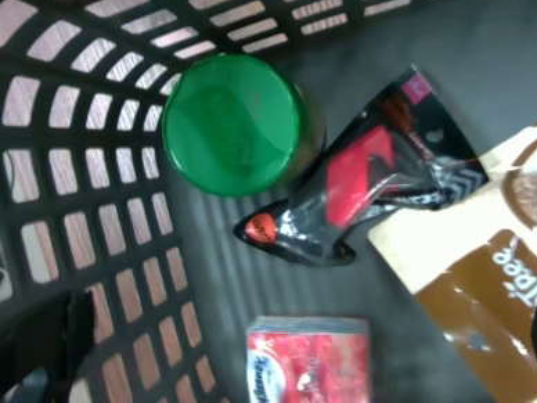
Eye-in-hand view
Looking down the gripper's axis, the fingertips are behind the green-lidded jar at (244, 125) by 4.8 in.
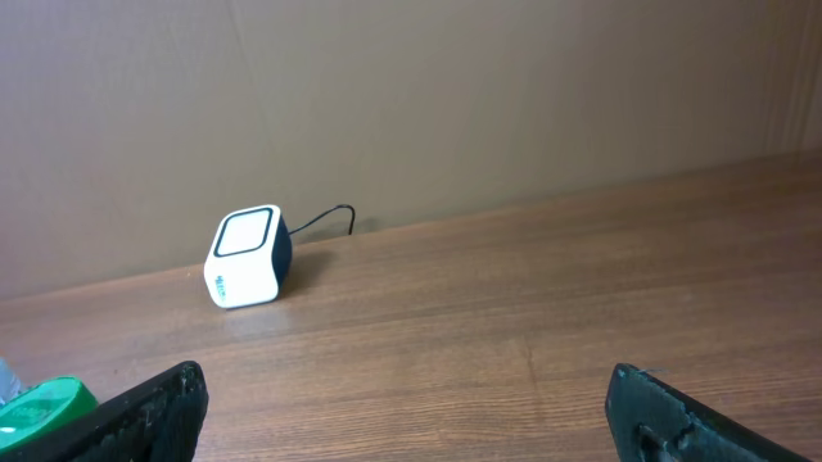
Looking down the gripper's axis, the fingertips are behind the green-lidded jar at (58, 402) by 5.5 in.
